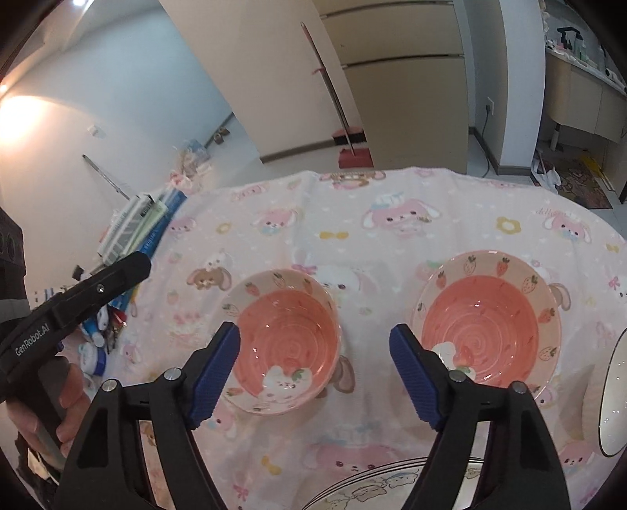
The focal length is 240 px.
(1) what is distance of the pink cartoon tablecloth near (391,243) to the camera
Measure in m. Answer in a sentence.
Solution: It's about 0.25 metres away.
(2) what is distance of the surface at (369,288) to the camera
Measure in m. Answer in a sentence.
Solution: It's about 0.23 metres away.
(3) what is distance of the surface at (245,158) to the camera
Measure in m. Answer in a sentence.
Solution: It's about 2.07 metres away.
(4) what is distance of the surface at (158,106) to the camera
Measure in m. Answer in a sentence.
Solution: It's about 1.88 metres away.
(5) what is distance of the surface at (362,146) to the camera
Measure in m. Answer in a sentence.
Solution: It's about 1.33 metres away.
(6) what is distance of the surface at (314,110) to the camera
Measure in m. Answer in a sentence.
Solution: It's about 1.35 metres away.
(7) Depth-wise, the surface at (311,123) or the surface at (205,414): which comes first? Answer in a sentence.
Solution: It's the surface at (205,414).
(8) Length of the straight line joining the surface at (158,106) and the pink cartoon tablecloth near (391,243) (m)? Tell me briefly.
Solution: Roughly 2.99 metres in a straight line.
